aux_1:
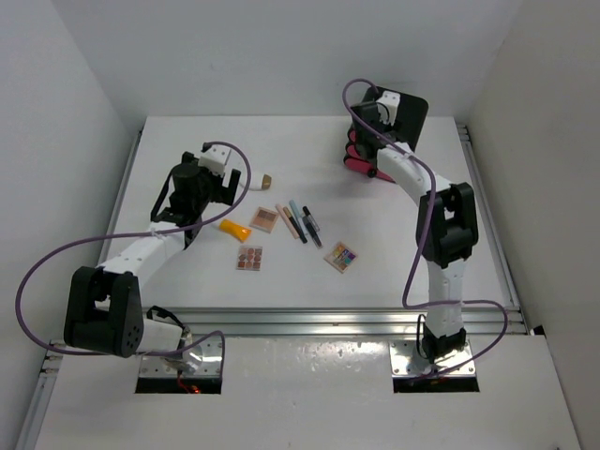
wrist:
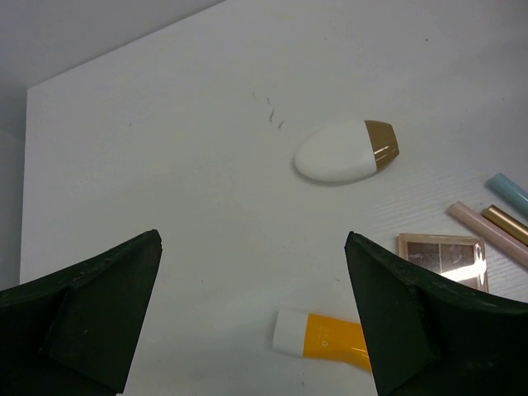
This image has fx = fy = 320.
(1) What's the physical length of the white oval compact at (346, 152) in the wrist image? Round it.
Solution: 10 cm
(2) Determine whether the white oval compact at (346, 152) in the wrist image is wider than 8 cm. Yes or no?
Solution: No
